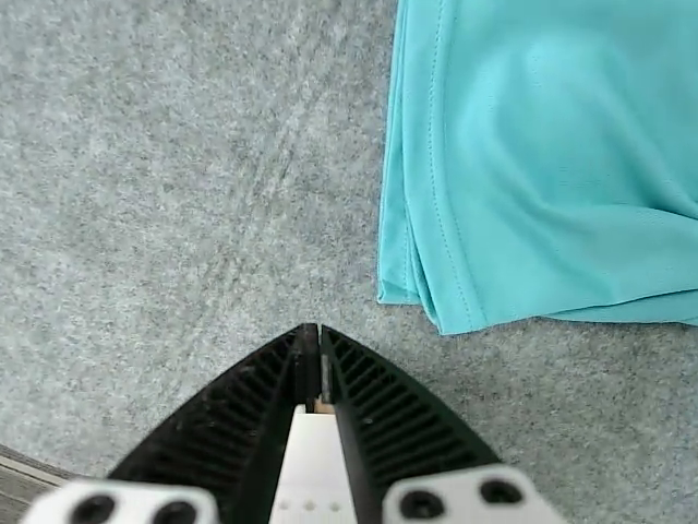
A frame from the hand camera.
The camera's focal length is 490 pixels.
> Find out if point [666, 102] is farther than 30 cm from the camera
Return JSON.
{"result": false}
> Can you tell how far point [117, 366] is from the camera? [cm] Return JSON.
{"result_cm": 24.4}
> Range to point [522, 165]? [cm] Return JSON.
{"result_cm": 20.6}
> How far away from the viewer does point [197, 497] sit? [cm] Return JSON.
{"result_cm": 7.4}
